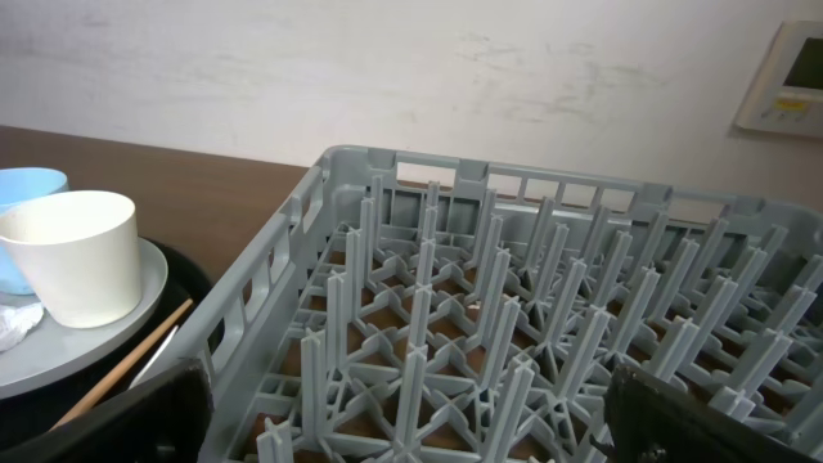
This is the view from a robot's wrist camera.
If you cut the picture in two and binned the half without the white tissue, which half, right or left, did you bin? right
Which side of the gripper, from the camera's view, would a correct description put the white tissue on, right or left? left
